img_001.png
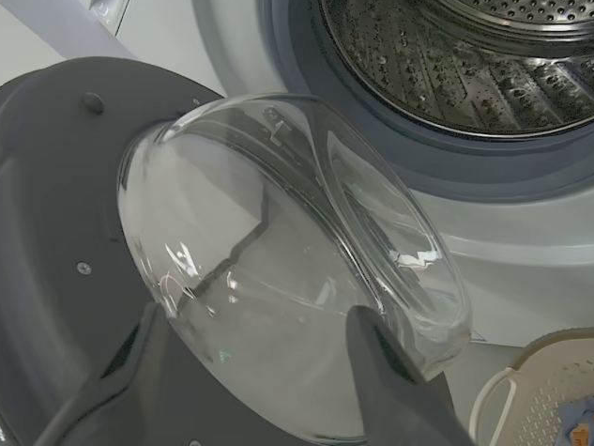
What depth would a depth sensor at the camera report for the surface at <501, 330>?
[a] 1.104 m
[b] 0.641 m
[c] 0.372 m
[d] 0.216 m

b

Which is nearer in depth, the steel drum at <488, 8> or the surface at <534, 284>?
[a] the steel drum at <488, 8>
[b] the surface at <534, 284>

b

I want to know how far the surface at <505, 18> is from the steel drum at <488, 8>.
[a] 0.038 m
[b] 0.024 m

b

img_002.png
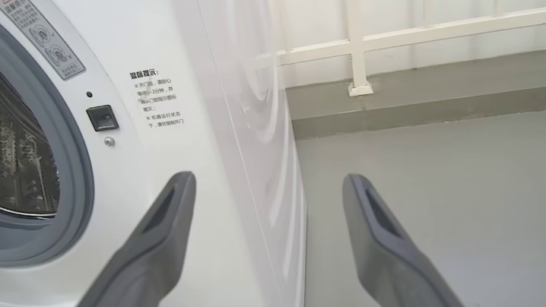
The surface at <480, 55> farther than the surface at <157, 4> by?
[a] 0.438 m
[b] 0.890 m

b

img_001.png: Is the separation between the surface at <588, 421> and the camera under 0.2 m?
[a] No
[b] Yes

a

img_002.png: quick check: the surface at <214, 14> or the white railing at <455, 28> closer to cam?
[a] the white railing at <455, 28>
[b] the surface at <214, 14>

b

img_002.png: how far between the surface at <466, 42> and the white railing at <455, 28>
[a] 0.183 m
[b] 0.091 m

a

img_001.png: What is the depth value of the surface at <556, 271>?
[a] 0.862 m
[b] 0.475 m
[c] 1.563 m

b

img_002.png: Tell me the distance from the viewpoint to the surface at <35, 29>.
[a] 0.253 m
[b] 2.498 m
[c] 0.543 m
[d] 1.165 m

a

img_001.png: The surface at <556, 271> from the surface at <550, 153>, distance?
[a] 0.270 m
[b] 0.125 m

b

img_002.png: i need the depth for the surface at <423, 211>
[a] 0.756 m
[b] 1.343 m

a

